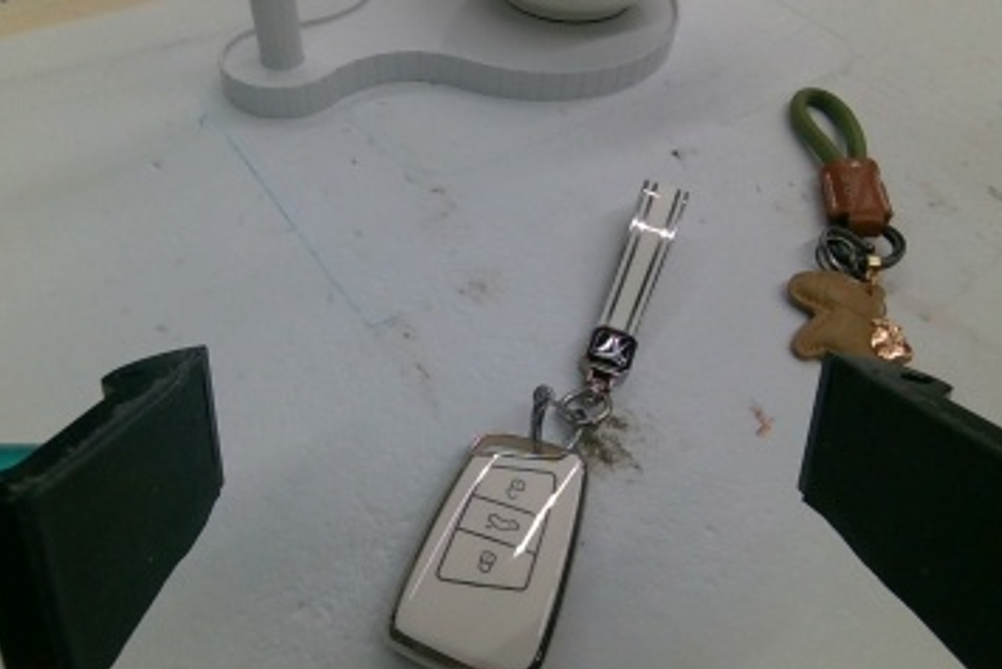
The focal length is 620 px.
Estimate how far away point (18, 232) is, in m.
0.233
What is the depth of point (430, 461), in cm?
18.8
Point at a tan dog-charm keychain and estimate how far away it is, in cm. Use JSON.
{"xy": [836, 292], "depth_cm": 22.8}
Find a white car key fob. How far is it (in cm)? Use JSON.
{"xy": [481, 599], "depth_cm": 15.2}
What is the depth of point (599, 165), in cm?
27.4
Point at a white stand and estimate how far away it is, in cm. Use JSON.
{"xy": [472, 46], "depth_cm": 30.0}
